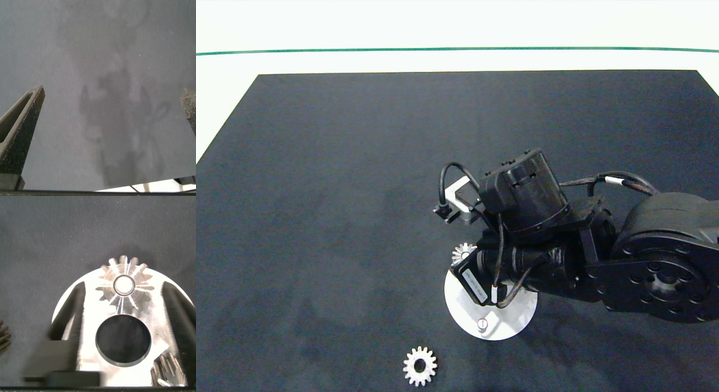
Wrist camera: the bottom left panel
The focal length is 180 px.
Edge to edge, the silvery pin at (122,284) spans 0.6 inches.
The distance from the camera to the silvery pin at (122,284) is 4.6 inches.
